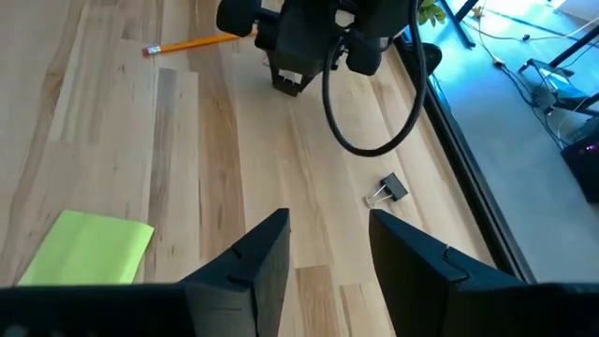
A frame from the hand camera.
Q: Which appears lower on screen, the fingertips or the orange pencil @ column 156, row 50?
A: The fingertips
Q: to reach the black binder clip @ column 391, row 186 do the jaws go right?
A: Yes
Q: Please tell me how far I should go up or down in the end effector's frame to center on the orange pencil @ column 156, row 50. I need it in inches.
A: up: 2.5
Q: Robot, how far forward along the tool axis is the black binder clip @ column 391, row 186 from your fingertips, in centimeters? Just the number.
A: 26.0
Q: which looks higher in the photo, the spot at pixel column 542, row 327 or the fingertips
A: The fingertips
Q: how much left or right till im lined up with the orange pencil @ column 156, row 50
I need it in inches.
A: left: 7.7
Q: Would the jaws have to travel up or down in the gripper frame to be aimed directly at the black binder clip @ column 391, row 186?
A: down
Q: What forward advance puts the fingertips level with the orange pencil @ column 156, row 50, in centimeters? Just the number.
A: 30.4
